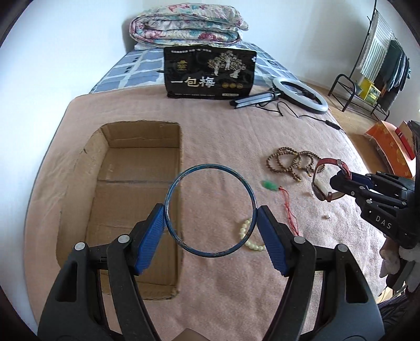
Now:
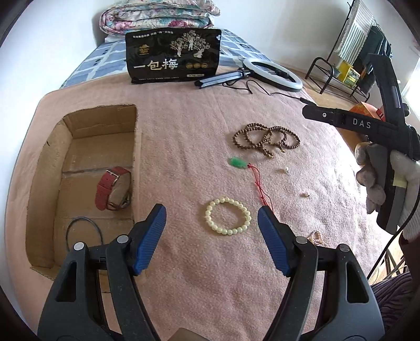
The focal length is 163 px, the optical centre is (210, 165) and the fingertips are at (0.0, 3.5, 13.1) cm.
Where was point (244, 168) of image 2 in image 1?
[275, 191]
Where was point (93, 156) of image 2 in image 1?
[131, 167]
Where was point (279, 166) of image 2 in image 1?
[306, 190]
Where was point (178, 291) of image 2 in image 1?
[208, 299]
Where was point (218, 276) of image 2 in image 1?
[246, 286]
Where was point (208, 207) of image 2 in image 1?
[243, 225]
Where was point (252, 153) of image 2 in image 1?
[283, 177]
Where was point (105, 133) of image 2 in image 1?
[144, 146]
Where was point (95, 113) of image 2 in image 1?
[136, 126]
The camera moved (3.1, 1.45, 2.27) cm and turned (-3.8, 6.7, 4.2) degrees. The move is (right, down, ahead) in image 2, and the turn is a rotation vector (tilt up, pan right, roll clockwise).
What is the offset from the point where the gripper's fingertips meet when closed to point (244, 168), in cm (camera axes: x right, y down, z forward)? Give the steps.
Match in image 1: (275, 191)
Lens distortion: too large to triangulate
Estimated depth ≈ 26.9 cm
Right of the camera ≈ 5.8 cm
Down from the camera ≈ 0.6 cm
Offset = (right, down, depth) − fingertips = (5.8, 0.6, 26.9) − (0.0, 3.5, 13.1) = (5.8, -2.9, 13.8) cm
Between the fingers? no
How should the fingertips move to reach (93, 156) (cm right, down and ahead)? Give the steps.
Match in image 1: (131, 167)
Lens distortion: too large to triangulate
Estimated depth ≈ 22.5 cm
Right of the camera ≈ -20.0 cm
Down from the camera ≈ -1.6 cm
Offset = (right, down, depth) − fingertips = (-20.0, -1.6, 22.5) − (0.0, 3.5, 13.1) = (-20.0, -5.1, 9.4) cm
Between the fingers? no
